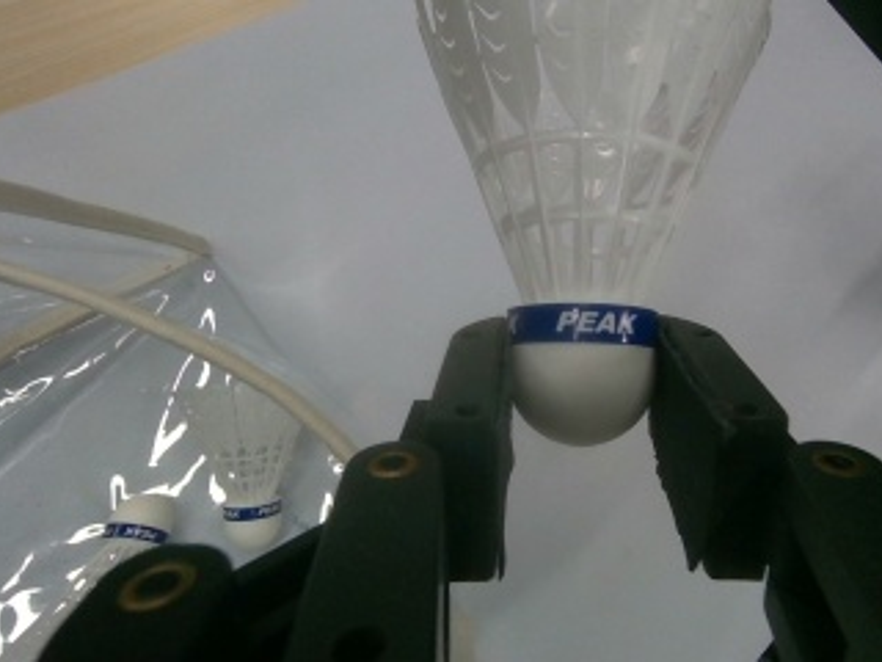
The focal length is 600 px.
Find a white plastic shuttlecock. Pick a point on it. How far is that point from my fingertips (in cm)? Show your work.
Where the fingertips would meet: at (575, 370), depth: about 11.4 cm
White plastic shuttlecock: at (246, 431), depth: about 27.4 cm
Forward = object depth - fingertip depth = 27.4 - 11.4 = 16.0 cm
Right of the fingertips: about -13.7 cm
Down from the fingertips: about 3.9 cm
Distance = sqrt(forward^2 + right^2 + down^2) = sqrt(16.0^2 + (-13.7)^2 + 3.9^2) = 21.4 cm
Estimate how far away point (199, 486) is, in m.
0.30
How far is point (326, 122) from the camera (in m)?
0.37
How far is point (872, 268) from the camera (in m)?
0.46
